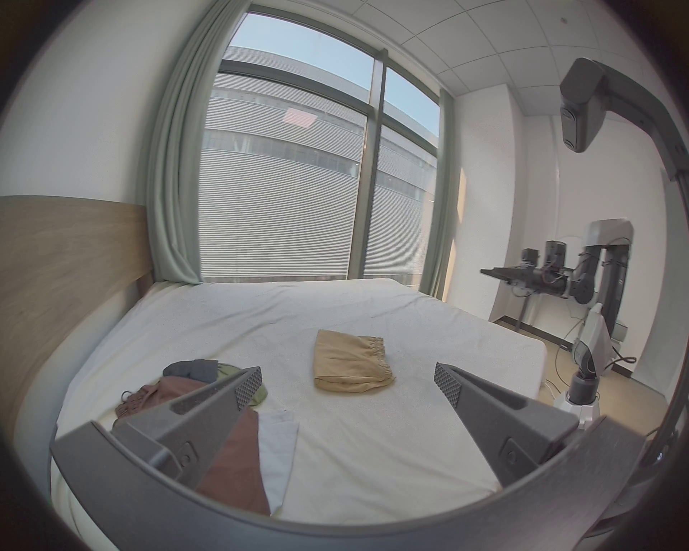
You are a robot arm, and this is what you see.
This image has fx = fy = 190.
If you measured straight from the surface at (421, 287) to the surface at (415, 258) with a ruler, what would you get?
0.357 meters
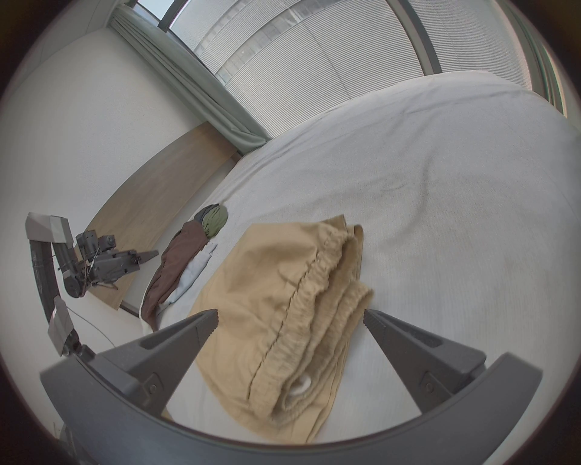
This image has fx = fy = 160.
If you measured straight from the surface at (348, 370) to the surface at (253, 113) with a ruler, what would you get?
1.529 meters
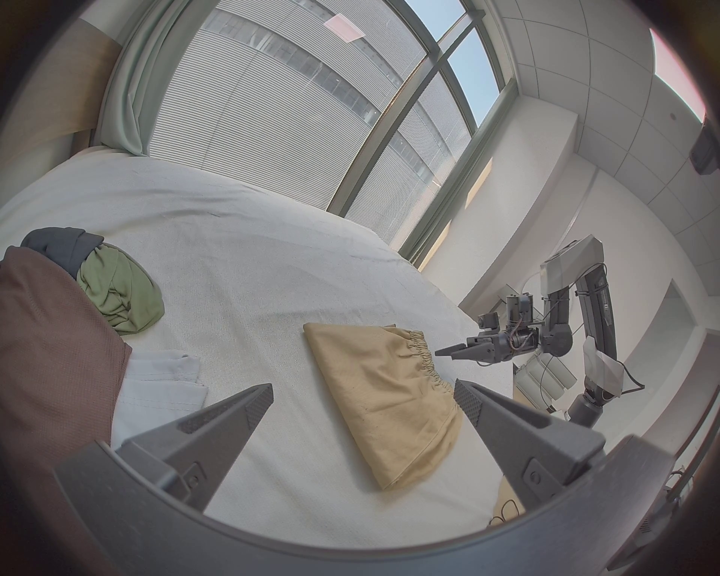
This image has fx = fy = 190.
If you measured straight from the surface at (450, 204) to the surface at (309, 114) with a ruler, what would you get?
1.564 meters
